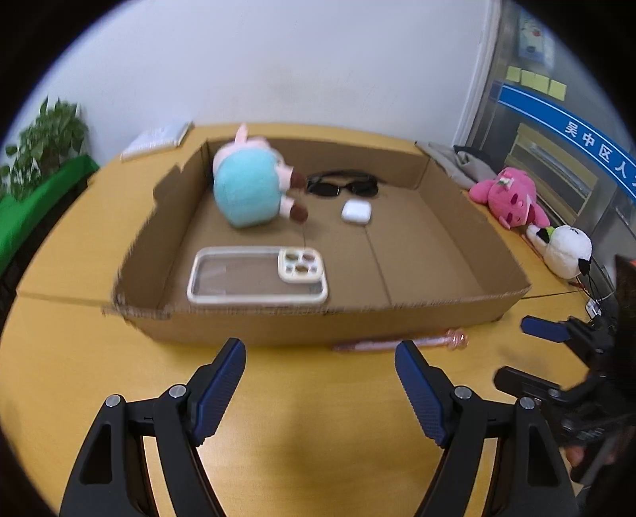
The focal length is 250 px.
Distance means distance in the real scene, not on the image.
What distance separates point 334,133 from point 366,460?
2.855 feet

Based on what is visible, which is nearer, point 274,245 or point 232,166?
point 232,166

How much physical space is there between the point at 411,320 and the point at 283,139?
0.367 metres

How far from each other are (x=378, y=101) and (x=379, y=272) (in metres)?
0.804

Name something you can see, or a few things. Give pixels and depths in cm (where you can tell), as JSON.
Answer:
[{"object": "pink pen", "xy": [429, 342], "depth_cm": 24.2}, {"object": "blue plush", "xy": [247, 191], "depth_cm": 27.1}, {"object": "cardboard box", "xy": [278, 324], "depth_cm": 17.6}, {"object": "tabletop", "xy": [80, 358]}]

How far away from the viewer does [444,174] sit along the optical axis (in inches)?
15.77

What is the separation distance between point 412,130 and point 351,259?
2.813 feet

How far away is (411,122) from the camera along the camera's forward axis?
81.3 cm

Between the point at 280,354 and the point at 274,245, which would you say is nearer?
the point at 280,354

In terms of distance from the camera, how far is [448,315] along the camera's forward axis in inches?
8.46

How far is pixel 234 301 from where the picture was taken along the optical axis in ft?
0.795

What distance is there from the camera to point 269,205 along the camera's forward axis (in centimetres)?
29.2

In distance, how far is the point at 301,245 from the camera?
320 mm

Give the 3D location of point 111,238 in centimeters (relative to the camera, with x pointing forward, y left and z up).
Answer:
(29.4, 34.6, 6.0)

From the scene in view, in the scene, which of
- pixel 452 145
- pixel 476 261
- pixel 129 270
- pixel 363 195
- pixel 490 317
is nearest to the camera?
pixel 129 270

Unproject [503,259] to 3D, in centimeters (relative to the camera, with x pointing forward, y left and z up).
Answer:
(27.3, -26.0, 2.1)

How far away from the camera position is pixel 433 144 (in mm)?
795

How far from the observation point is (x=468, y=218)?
34.6cm
